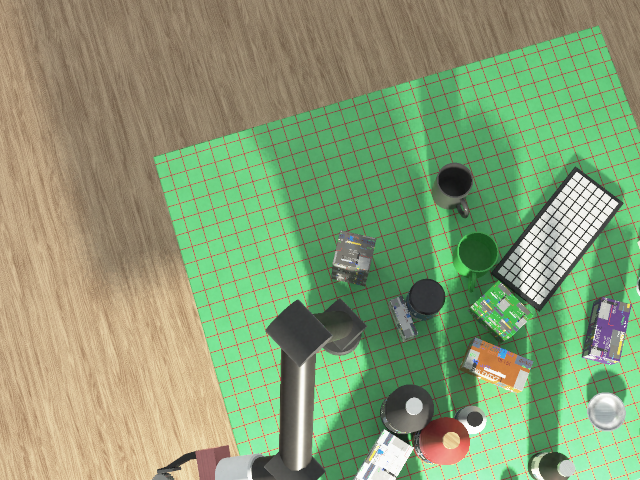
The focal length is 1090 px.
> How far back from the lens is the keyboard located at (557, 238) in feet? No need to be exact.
8 feet.
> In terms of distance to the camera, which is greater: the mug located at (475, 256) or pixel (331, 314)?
The mug located at (475, 256).
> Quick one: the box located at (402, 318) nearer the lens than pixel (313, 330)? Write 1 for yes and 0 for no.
0
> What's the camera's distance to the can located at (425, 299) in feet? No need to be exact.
7 feet.
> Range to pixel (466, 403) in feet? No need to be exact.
7 feet.
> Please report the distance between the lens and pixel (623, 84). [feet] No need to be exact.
10 feet.
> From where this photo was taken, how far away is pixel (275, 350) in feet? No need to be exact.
8 feet.
